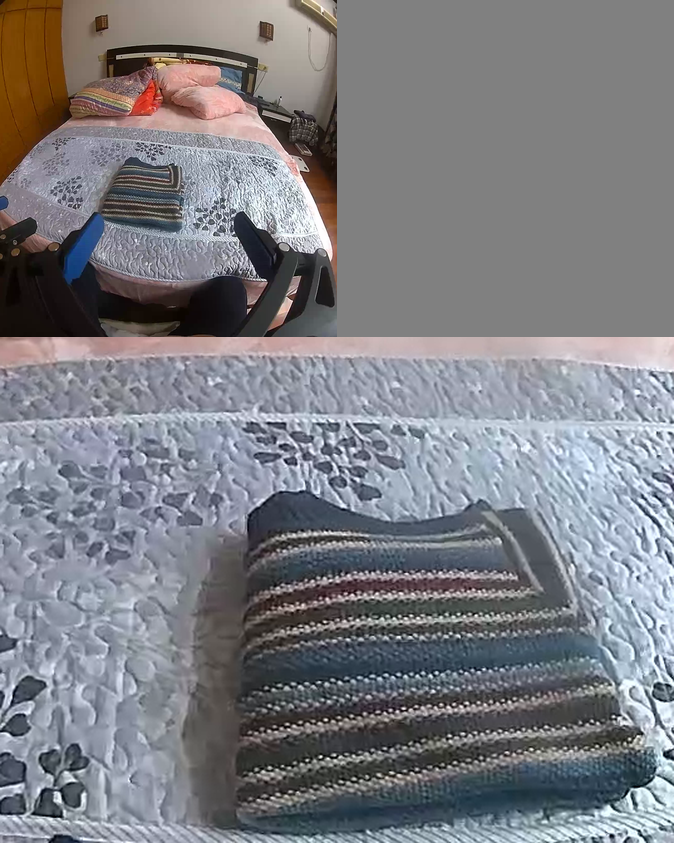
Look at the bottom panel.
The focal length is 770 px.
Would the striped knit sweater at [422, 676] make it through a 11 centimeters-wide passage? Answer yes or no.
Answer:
No.
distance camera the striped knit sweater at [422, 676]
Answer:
48.1 centimeters.
